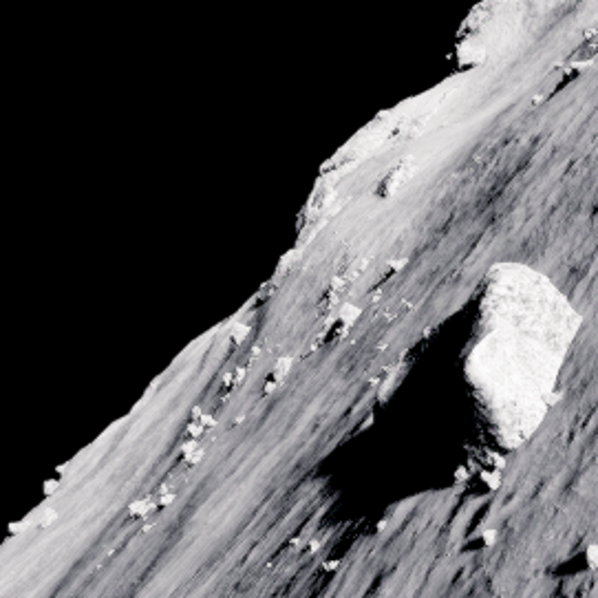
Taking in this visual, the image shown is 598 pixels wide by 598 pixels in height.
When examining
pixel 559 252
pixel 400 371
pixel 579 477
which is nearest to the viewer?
pixel 579 477

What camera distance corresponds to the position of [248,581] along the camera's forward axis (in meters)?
21.5

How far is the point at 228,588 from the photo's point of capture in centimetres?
2275

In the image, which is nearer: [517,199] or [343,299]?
[517,199]

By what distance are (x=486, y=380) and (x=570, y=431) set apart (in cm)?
169

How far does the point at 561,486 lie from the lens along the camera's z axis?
11.4m

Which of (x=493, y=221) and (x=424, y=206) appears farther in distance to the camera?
(x=424, y=206)

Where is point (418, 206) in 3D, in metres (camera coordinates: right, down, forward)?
(12.58, -10.23, 75.79)

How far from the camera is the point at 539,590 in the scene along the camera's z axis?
32.0ft

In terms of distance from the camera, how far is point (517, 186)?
40.5m

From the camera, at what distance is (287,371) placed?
6132cm

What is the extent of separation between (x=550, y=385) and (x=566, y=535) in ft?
16.3

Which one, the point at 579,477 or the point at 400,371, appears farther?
the point at 400,371

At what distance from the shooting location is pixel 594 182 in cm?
2696

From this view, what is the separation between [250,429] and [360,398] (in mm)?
22503

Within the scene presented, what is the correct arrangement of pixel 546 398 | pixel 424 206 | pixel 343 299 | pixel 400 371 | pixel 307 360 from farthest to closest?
pixel 424 206, pixel 343 299, pixel 307 360, pixel 400 371, pixel 546 398

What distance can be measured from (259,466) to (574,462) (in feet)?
86.7

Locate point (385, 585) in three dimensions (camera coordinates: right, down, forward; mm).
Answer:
(1526, 5161, 13643)

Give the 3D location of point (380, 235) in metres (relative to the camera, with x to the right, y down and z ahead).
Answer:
(8.96, -7.50, 79.37)

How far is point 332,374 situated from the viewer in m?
41.6

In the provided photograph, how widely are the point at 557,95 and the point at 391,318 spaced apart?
3329 cm

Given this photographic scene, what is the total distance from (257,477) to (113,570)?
65.7 ft

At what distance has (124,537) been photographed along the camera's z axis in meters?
60.2
